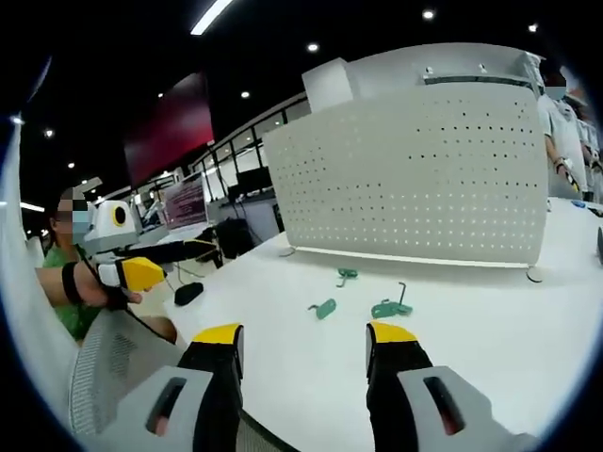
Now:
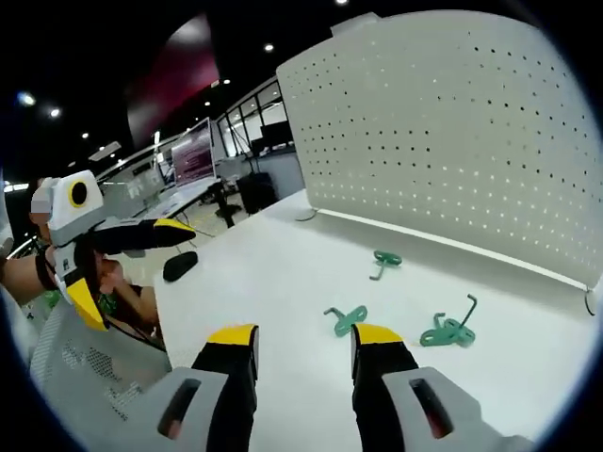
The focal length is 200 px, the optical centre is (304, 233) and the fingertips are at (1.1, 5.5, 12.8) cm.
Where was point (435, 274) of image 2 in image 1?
[382, 278]
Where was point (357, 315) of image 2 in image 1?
[329, 306]
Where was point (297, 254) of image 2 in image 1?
[283, 279]
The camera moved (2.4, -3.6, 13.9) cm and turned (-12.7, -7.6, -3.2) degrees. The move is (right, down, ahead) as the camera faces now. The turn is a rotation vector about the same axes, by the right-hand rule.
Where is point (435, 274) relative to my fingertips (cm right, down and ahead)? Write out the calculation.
Match in image 1: (382, 278)
Lens distortion: large, but it has little effect on this depth
With the camera's turn undone = (382, 278) rotated by (12.7, 7.6, 3.2) degrees = (410, 239)
Disparity in y = 239 - 274 = -35 px
Pixels from centre = 239 - 233 = 6 px
Depth = (focal length · move down - pixels from centre · move ahead) / disparity = (200 · (-3.6) - 6 · 13.9) / (-35) = (-720 - 83.4) / (-35) = -803.4 / (-35) = 23.0 cm
Right of the camera ≈ 18.2 cm
Down from the camera ≈ 5.7 cm
From the fingertips = (right, down, depth) - fingertips = (18.2, 5.7, 23.0) - (1.1, 5.5, 12.8) = (17.1, 0.2, 10.2) cm
Between the fingers? no
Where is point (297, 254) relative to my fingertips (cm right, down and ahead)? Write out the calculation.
Match in image 1: (283, 279)
Lens distortion: too large to triangulate
Estimated depth ≈ 35.5 cm
Right of the camera ≈ -1.4 cm
Down from the camera ≈ 3.9 cm
From the fingertips = (right, down, depth) - fingertips = (-1.4, 3.9, 35.5) - (1.1, 5.5, 12.8) = (-2.5, -1.6, 22.7) cm
Between the fingers? no
